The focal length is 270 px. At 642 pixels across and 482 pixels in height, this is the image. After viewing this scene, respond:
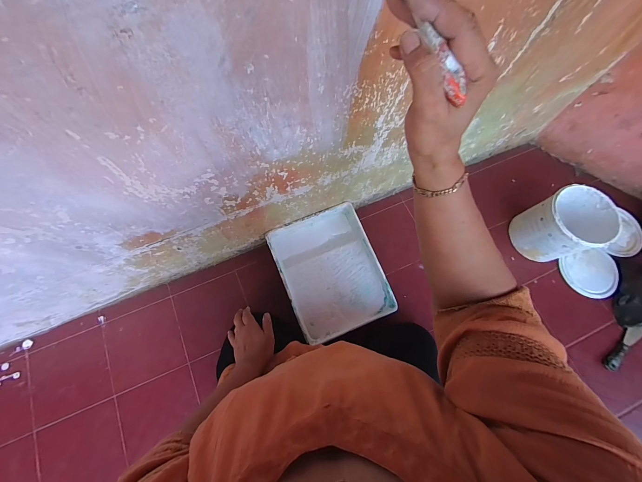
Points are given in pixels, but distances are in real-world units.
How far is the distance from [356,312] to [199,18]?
0.71 m

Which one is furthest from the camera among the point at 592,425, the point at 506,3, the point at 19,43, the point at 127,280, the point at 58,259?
the point at 127,280

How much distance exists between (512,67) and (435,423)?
0.67m

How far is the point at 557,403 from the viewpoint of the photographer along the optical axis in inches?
8.31

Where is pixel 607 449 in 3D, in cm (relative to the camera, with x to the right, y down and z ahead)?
(19.1, 13.9, 18.2)

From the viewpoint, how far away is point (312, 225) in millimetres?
876

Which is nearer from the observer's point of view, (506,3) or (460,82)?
(460,82)

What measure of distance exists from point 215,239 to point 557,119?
114.4 centimetres

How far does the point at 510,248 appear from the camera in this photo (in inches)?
34.52

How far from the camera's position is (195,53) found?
0.30m

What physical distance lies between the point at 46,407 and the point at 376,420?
0.90 metres

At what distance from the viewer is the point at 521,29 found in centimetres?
46.6

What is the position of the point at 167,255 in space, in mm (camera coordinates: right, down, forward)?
(-381, 37, 678)

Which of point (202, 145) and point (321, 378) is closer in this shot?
point (321, 378)

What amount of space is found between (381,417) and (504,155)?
1.06m

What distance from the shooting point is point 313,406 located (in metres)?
0.30

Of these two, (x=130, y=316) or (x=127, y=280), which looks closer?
(x=127, y=280)

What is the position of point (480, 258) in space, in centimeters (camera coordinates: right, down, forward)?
(17.8, 2.0, 30.5)

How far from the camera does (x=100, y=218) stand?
0.47 m

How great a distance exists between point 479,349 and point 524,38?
0.56 metres

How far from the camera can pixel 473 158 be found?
933mm

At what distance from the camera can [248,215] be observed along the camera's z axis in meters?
0.68

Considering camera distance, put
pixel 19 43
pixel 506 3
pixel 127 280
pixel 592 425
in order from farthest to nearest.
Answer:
1. pixel 127 280
2. pixel 506 3
3. pixel 19 43
4. pixel 592 425
